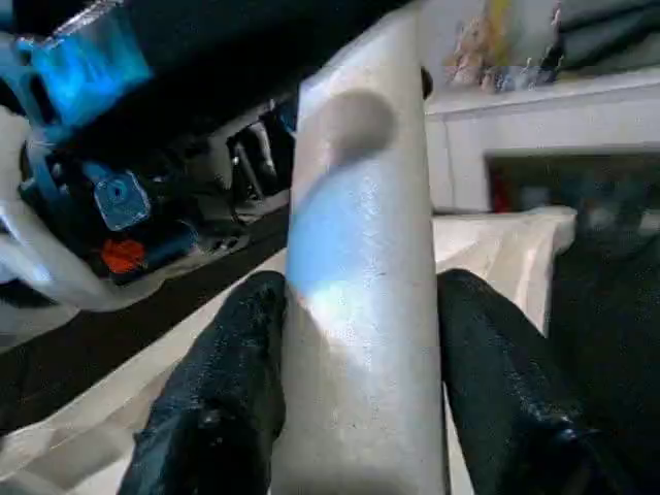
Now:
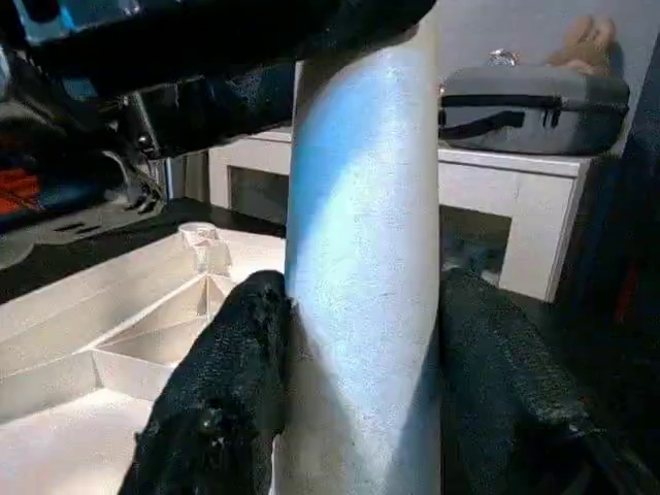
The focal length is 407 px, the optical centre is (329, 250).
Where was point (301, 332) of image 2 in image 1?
moved
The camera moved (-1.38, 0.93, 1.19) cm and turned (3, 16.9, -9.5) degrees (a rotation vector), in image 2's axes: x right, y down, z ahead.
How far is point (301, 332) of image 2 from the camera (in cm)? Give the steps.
Same point in image 1: it moved, so can't triangulate
Estimated depth ≈ 9.2 cm
